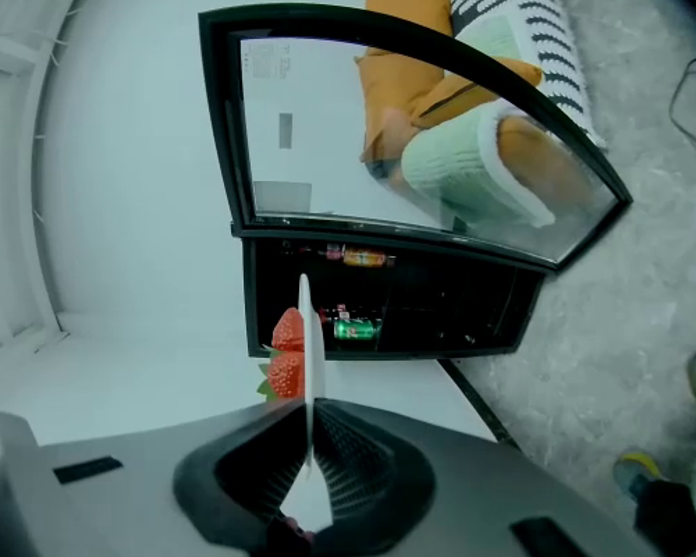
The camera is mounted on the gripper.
What depth would a depth sensor at the camera report for point (500, 252) in cm? Just the number. 53.9
What depth would a depth sensor at the camera report for point (500, 348) in cm? Just the number. 71.7
What depth would a depth sensor at the camera report for point (203, 279) in cm? Just the number. 87.3
What depth would a depth sensor at the camera report for point (196, 230) in cm? Just the number. 81.4
